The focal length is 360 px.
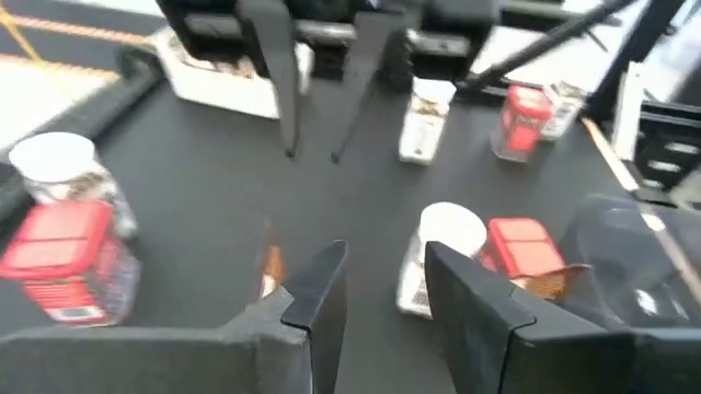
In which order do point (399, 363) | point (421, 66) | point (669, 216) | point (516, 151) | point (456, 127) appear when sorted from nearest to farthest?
point (421, 66)
point (399, 363)
point (669, 216)
point (516, 151)
point (456, 127)

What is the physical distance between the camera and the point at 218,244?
0.351 metres

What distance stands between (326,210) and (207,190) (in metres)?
0.137

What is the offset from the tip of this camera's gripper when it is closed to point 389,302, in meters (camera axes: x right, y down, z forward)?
(0.023, 0.075, 0.218)

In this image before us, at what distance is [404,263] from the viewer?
1.187ft

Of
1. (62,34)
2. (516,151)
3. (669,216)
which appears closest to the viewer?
(669,216)

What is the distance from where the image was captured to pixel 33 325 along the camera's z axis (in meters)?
0.277

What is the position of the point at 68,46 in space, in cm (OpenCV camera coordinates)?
(-188.4, -102.2, 232.2)

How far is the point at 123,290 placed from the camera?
291 mm

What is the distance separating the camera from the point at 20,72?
80.31 inches

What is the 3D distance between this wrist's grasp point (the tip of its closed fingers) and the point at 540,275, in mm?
171

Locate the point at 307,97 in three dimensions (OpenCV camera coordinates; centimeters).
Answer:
(-7.3, -16.3, 56.1)

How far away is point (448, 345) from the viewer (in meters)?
0.087

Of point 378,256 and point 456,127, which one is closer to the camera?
point 378,256

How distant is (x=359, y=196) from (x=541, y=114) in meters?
0.260

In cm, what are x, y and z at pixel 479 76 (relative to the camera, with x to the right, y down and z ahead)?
(21.5, -21.3, 60.2)

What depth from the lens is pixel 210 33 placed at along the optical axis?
0.214m

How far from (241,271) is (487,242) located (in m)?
0.225

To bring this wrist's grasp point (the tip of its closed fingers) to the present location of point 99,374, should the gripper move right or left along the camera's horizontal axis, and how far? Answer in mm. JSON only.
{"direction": "left", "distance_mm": 36}

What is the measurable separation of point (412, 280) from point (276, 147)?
27.2 centimetres

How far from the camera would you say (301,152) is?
46.6 cm

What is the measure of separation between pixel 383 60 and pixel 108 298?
0.267 meters

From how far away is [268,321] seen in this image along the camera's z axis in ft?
0.201

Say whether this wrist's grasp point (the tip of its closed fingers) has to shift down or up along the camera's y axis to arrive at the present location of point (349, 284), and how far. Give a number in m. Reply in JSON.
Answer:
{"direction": "down", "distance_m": 0.060}

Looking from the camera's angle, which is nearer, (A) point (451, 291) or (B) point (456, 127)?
(A) point (451, 291)

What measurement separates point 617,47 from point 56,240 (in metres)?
0.758

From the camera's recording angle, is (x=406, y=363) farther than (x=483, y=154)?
No
